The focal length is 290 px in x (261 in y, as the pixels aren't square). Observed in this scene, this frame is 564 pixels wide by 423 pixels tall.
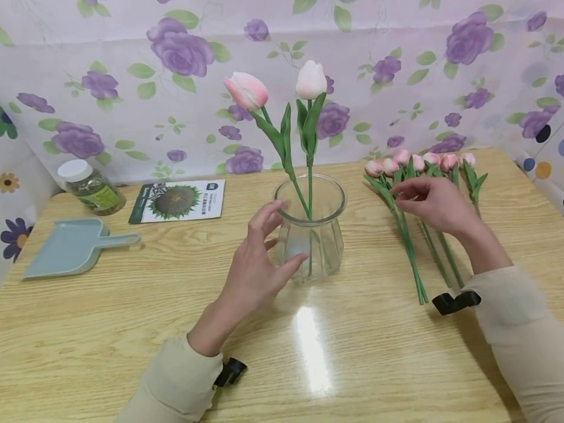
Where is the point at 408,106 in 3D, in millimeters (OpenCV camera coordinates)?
(246, -229, 547)

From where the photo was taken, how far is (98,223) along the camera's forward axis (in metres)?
0.548

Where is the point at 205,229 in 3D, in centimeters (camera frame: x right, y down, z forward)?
(-14.1, 3.6, 55.3)

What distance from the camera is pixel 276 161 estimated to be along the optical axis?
25.11 inches

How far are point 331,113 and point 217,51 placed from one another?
0.739 ft

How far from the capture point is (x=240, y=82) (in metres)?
0.297

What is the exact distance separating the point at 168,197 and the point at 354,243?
37.9 centimetres

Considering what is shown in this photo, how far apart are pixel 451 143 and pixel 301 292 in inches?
20.22

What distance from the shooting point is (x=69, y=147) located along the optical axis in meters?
0.554

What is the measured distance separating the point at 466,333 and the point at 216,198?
49.8 centimetres

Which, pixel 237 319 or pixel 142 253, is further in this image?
pixel 142 253

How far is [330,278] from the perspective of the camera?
18.67 inches

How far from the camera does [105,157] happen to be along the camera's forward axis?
57.9 centimetres

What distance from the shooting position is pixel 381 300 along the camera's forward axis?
442 millimetres

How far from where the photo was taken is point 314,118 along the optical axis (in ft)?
1.108

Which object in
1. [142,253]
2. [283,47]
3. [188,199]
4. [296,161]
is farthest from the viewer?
[296,161]

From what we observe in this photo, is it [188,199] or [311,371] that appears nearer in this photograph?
[311,371]

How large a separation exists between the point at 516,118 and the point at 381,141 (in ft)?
0.972

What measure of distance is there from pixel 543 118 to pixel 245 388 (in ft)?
2.487

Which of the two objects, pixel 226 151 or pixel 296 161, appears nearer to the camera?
pixel 226 151

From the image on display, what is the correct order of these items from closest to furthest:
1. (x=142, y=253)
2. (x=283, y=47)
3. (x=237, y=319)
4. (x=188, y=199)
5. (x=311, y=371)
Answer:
(x=237, y=319), (x=311, y=371), (x=283, y=47), (x=142, y=253), (x=188, y=199)

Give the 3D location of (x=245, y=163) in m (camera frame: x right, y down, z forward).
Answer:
(-0.076, -0.115, 0.627)

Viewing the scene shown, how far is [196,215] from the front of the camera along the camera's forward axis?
1.872 ft
